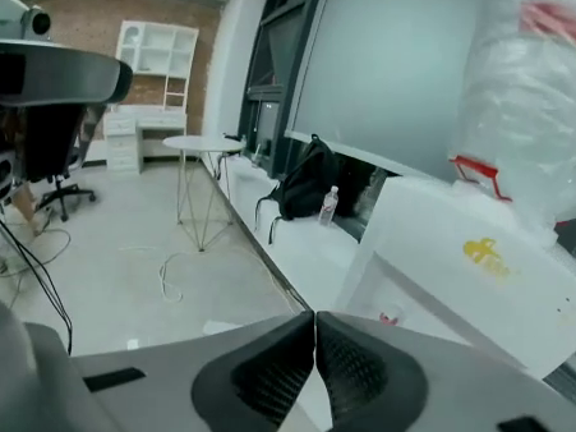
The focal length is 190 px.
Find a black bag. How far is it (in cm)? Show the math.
Position in the image: (299, 196)
Edges: (271, 227), (332, 152)
Size in the image = sqrt((332 - 271)**2 + (227 - 152)**2) = 97 px
True size ~ 57.2 cm
Depth = focal length * true size / size in the image = 190 * 57.2 / 97 = 112.0 cm
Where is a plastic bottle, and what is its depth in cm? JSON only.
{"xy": [330, 203], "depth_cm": 109.4}
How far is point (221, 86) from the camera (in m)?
1.97
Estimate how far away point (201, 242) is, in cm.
132.9
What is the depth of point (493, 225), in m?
0.17
